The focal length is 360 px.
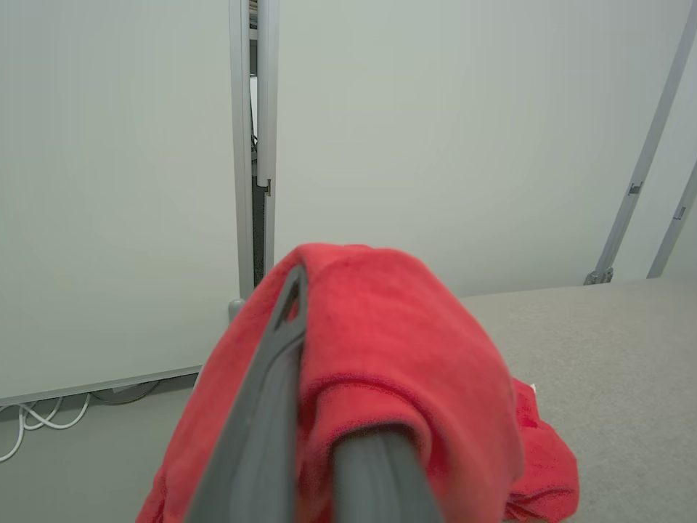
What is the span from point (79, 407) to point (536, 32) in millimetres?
1250

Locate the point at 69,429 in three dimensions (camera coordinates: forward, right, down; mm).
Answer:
(672, -578, 350)

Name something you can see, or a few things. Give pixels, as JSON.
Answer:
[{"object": "fabric", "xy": [393, 341]}]

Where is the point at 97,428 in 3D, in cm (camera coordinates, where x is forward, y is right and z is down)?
(68.7, -52.4, 34.9)

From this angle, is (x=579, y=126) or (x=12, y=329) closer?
(x=12, y=329)

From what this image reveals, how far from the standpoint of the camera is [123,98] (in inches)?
20.26

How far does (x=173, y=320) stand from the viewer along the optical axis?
27.83 inches

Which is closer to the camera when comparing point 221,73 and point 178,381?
point 221,73

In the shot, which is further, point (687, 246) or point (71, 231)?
point (687, 246)

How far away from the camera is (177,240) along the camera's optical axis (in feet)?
2.101

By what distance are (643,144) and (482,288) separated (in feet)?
1.919

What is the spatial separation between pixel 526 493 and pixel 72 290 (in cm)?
72.6

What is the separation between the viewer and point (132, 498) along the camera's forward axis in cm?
57.6

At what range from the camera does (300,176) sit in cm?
67.9

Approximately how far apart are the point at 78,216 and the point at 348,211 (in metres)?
0.497

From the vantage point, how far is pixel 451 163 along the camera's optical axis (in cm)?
79.2

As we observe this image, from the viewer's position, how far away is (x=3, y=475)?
0.568 m

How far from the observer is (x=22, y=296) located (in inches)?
22.40
